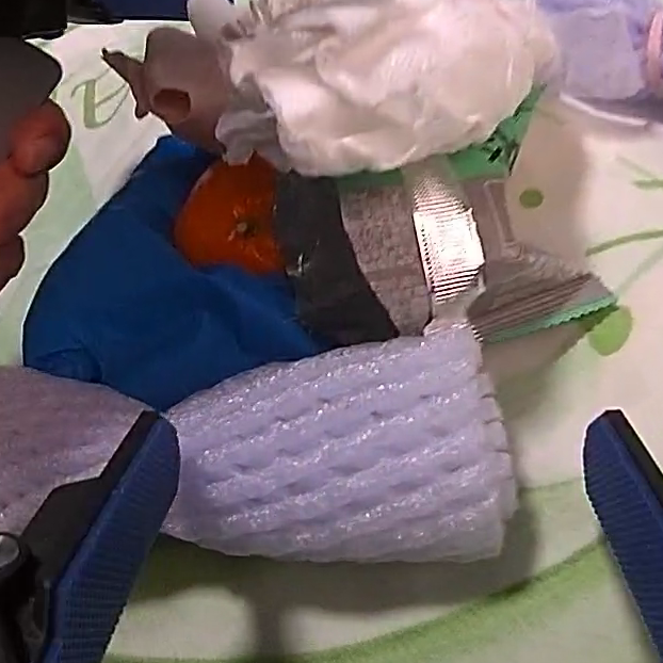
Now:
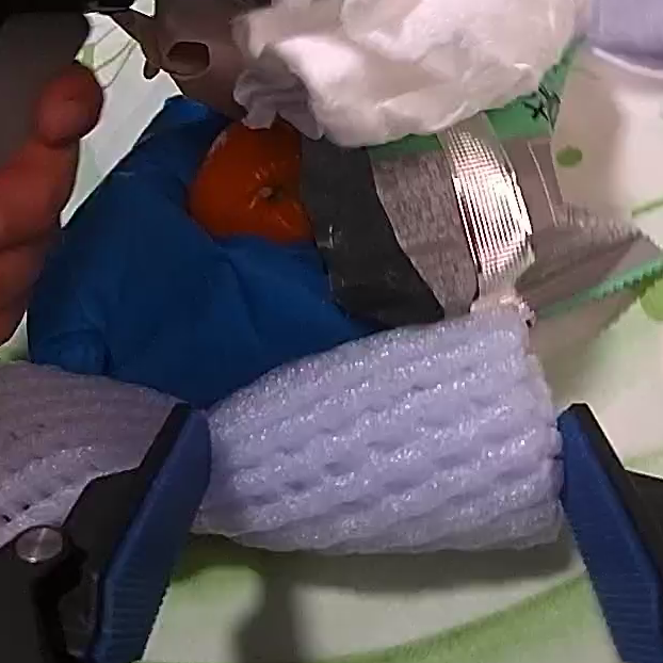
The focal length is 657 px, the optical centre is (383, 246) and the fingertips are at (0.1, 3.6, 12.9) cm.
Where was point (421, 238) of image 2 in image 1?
[381, 264]
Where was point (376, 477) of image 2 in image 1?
[333, 499]
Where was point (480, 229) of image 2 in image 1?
[435, 259]
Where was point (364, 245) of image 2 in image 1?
[328, 271]
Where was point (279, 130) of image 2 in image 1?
[255, 167]
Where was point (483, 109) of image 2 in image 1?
[437, 152]
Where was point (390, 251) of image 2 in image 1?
[352, 275]
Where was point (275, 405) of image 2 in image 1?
[232, 420]
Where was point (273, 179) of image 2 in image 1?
[249, 215]
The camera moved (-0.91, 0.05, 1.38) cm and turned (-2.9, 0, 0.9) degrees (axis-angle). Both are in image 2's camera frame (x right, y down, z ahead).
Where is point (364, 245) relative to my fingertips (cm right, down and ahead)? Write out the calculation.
Same point in image 1: (328, 271)
Lens distortion: small
Without the rotation = (328, 271) rotated by (2.9, 0, -0.9) degrees = (328, 239)
Shift in x = 328 - 364 = -36 px
Pixels from centre = 328 - 383 = -55 px
Depth = (focal length · move right - pixels from centre · move ahead) / shift = (657 · (-0.91) - (-55) · 1.38) / (-36) = (-597.87 - (-75.9)) / (-36) = -521.97 / (-36) = 14.5 cm
Right of the camera = (x - centre x) · depth / focal length = (364 - 383) · 14.5 / 657 = -0.4 cm
Down from the camera = (y - centre y) · depth / focal length = (245 - 246) · 14.5 / 657 = 0.0 cm
Offset = (right, down, depth) - fingertips = (-0.4, 0.0, 14.5) - (0.1, 3.6, 12.9) = (-0.5, -3.6, 1.6) cm
Would the fingertips close on that exact spot? no
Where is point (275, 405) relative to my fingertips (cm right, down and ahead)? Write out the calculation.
Same point in image 1: (232, 420)
Lens distortion: too large to triangulate
Depth by eye ≈ 11.6 cm
Right of the camera = (x - centre x) · depth / focal length = (275 - 383) · 11.6 / 657 = -1.9 cm
Down from the camera = (y - centre y) · depth / focal length = (405 - 246) · 11.6 / 657 = 2.8 cm
Offset = (right, down, depth) - fingertips = (-1.9, 2.8, 11.6) - (0.1, 3.6, 12.9) = (-2.0, -0.8, -1.3) cm
Would the fingertips close on that exact spot? maybe
